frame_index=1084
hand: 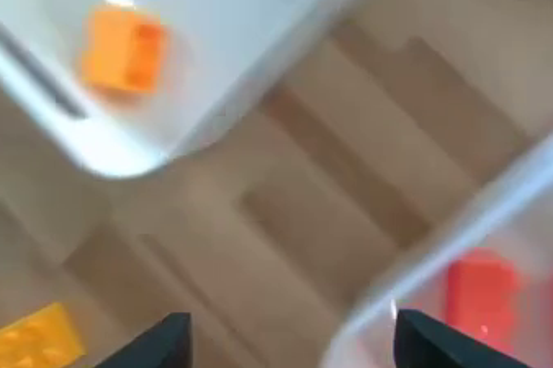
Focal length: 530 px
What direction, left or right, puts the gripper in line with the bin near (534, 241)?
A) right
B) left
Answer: A
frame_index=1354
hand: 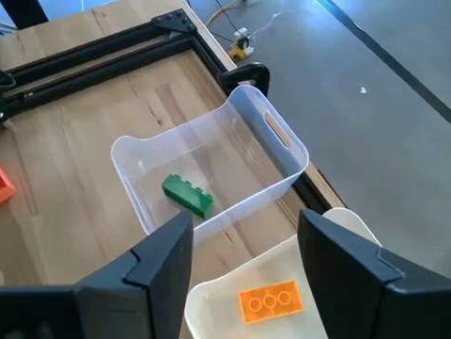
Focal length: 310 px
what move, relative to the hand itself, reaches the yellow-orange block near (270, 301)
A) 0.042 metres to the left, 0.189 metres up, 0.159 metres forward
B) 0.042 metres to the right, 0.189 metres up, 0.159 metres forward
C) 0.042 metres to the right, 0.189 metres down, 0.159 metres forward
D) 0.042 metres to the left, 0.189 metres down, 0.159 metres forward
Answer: C
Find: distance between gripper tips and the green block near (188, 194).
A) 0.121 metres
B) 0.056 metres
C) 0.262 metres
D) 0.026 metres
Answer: C
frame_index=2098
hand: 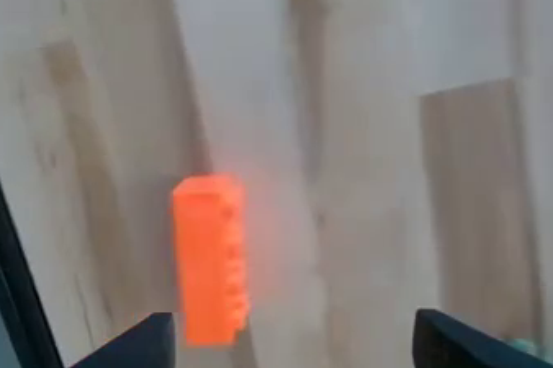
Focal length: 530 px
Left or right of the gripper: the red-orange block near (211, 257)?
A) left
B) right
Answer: A
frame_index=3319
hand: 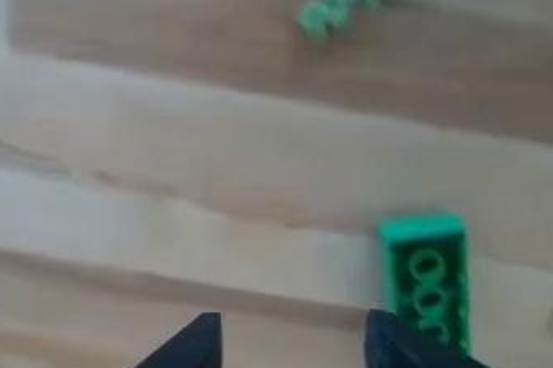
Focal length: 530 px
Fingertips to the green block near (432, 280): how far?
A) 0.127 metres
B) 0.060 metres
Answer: A
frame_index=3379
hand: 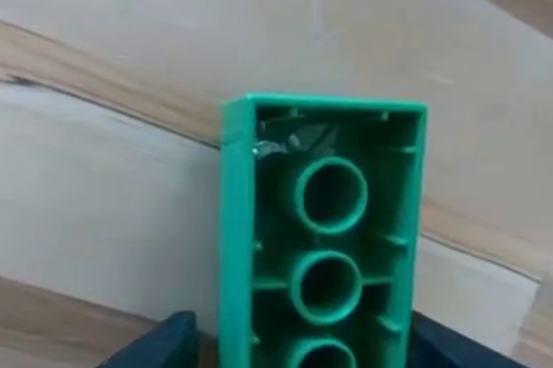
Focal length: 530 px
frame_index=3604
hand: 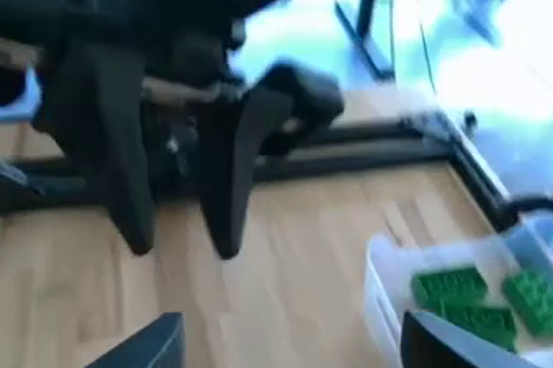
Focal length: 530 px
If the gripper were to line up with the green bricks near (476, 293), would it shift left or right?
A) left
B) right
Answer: B
